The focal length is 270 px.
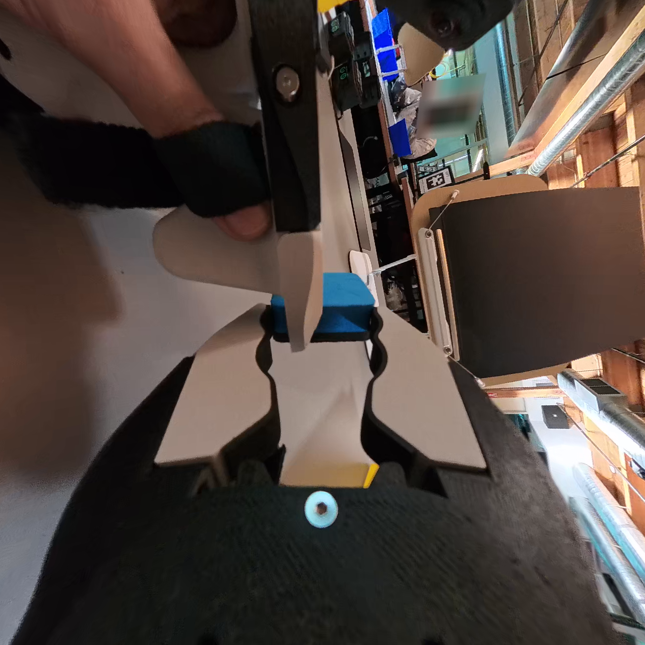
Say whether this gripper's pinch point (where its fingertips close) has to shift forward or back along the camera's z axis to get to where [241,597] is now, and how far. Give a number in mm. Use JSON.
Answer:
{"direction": "back", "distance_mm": 105}

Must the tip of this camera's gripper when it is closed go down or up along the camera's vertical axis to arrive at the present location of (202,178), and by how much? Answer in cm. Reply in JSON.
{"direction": "up", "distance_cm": 3.5}

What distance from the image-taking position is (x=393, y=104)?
2213mm

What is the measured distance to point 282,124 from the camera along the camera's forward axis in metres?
0.073

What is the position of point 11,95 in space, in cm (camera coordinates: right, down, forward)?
(-12.3, -9.0, 10.7)

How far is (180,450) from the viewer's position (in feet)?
0.209

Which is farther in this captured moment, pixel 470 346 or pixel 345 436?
pixel 470 346

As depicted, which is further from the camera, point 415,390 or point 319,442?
point 319,442

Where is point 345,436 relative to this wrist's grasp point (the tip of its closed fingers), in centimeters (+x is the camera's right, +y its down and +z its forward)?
(3.2, 16.2, 22.1)

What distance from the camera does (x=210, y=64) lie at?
8.3cm

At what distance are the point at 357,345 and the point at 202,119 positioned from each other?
0.421m

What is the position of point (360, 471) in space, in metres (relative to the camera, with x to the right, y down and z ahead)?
(0.055, 0.216, 0.392)

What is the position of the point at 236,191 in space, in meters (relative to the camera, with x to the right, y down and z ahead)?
(-0.026, -0.040, 0.082)

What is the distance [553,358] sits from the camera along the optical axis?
17.64 inches

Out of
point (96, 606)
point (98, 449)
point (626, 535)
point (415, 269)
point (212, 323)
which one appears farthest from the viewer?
point (626, 535)

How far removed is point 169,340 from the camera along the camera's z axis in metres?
0.158

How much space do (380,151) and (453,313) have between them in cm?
167.6

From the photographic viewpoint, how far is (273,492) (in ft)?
0.174

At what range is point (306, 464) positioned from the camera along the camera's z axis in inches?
10.59

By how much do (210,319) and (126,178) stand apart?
11.7 cm

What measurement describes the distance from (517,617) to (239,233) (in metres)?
0.105

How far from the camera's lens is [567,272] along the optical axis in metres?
0.457

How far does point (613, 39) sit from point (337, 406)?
16.604 feet

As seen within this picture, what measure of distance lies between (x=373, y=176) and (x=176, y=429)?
2045 mm

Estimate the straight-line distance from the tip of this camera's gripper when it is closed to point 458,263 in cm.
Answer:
37.6

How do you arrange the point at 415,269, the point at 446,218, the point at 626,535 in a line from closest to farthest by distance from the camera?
1. the point at 446,218
2. the point at 415,269
3. the point at 626,535

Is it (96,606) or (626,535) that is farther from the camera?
(626,535)
